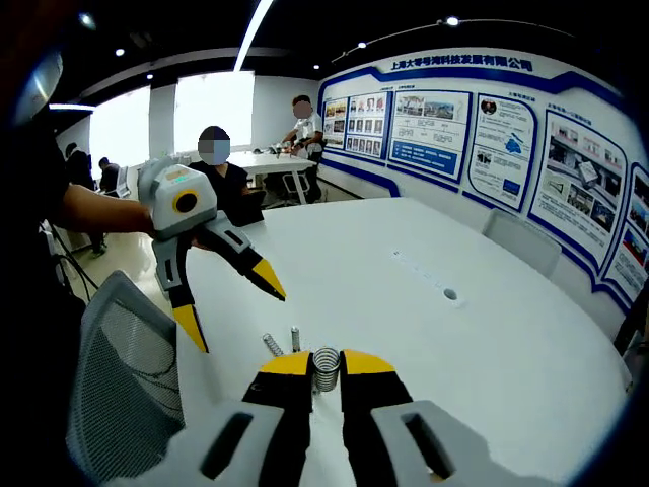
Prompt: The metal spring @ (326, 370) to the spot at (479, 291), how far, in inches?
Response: Around 22.1 inches.

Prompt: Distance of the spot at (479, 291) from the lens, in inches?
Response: Around 18.9 inches.

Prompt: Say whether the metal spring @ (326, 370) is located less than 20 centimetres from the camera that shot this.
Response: Yes.

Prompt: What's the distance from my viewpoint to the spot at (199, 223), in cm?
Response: Around 20.8 centimetres.

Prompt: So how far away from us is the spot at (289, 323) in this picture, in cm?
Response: Around 37.6 centimetres.

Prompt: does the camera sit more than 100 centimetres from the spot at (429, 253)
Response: No.

